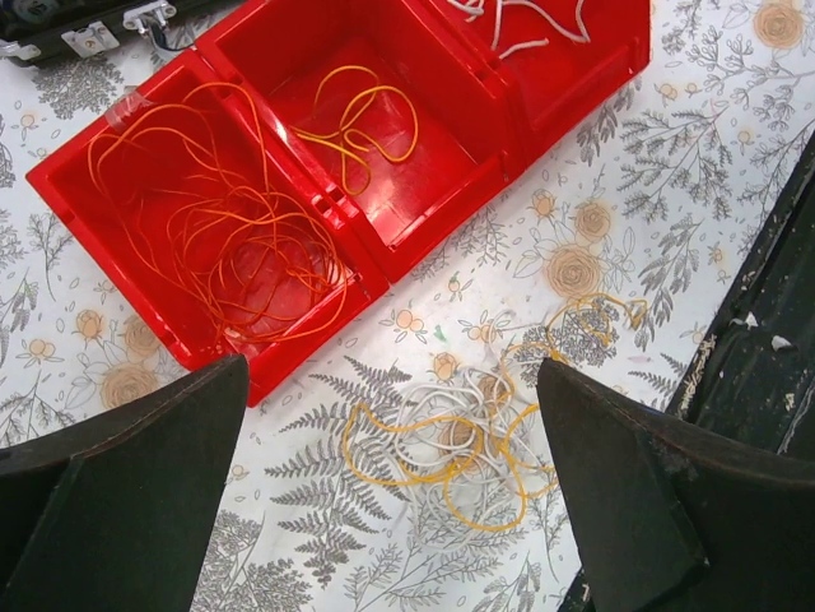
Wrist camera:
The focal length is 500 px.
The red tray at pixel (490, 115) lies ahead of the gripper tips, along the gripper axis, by 20 cm.
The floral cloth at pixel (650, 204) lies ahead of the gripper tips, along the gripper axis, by 22 cm.
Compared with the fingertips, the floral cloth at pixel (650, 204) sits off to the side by 19 cm right.
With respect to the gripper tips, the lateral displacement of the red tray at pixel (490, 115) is 6 cm right.
